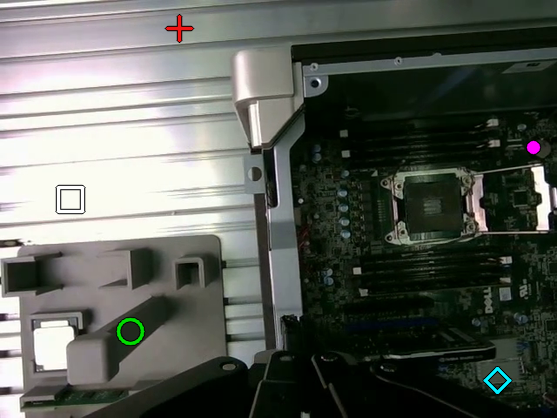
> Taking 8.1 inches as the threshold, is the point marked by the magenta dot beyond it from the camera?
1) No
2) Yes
2
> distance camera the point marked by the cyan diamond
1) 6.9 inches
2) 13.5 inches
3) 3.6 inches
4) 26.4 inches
2
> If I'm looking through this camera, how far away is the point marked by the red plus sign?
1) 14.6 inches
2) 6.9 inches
1
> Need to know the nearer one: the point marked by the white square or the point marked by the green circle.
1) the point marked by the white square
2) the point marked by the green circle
2
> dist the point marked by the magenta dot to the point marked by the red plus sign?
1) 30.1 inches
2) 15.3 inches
2
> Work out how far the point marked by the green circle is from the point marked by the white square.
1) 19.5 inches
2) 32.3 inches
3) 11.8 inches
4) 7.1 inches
4
